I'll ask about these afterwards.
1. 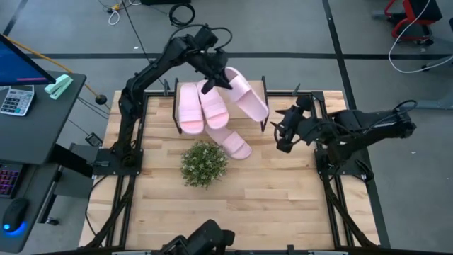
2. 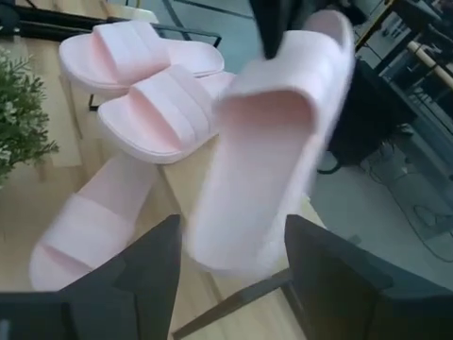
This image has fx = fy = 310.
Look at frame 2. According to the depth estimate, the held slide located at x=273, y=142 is 9.7 in from the camera.
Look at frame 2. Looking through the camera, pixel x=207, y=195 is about 10.2 in away.
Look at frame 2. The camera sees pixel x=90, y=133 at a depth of 20.2 in.
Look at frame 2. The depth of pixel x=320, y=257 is 3.3 in.
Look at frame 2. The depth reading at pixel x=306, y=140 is 9.2 in.
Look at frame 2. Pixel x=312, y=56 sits 9.6 in from the camera.
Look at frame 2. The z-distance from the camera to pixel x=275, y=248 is 8.4 in.
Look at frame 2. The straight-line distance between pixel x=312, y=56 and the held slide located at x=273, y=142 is 2.9 in.
